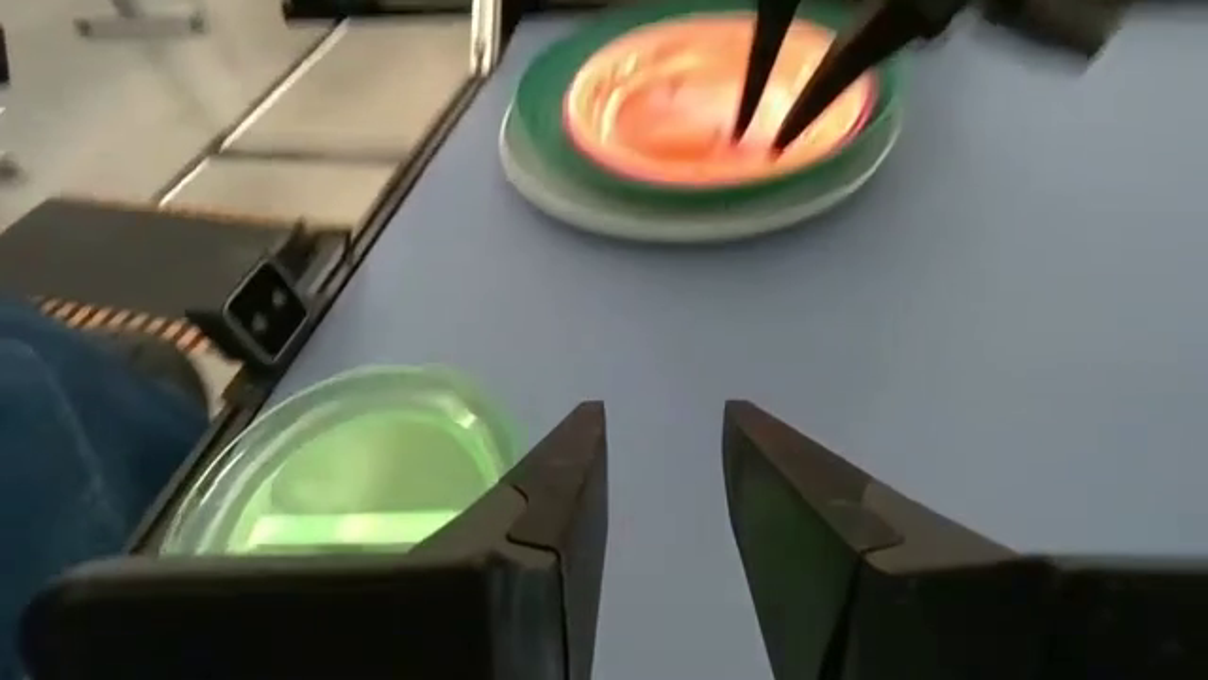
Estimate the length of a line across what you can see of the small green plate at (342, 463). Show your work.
Actual size ≈ 14.2 cm
Edge pixels: (221, 464), (515, 449)
Size in the image = sqrt((515 - 221)^2 + (464 - 449)^2) = 294 px
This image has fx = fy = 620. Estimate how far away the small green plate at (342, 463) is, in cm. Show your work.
Depth = focal length * actual size / size in the image = 620 * 14.2 / 294 = 29.9 cm
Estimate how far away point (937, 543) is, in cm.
6.1
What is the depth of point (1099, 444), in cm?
24.6
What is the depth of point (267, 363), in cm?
31.2
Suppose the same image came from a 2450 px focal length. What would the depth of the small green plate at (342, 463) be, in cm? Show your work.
Depth = focal length * actual size / size in the image = 2450 * 14.2 / 294 = 118.3 cm
